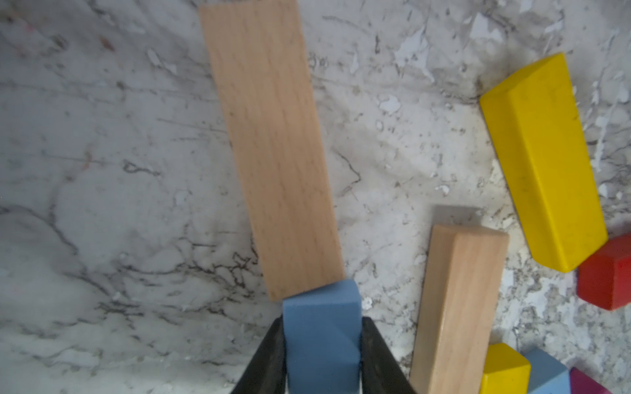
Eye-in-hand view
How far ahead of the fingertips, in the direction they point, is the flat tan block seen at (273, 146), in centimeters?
1.0 cm
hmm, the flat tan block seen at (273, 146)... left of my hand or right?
left
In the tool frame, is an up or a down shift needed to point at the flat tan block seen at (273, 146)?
up
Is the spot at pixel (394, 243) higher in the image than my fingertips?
yes
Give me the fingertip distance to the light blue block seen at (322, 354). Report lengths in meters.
0.015 m
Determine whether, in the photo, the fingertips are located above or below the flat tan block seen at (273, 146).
below
